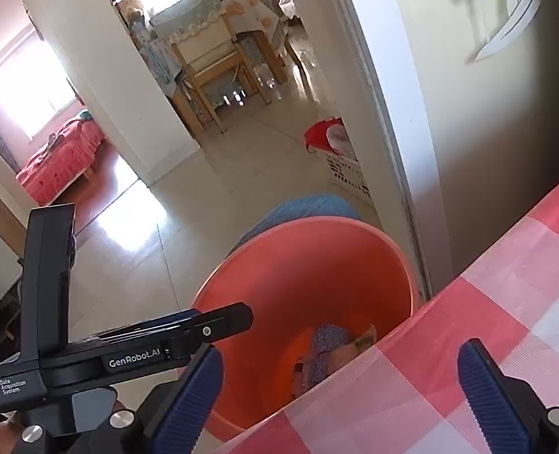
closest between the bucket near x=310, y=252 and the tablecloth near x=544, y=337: The tablecloth
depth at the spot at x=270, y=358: 42.4 cm
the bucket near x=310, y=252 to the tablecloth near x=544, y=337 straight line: 26.7 cm
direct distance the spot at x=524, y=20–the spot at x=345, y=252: 44.5 cm
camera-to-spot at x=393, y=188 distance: 43.9 cm
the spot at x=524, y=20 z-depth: 35.8 cm
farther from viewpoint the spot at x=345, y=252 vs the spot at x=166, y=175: The spot at x=166, y=175
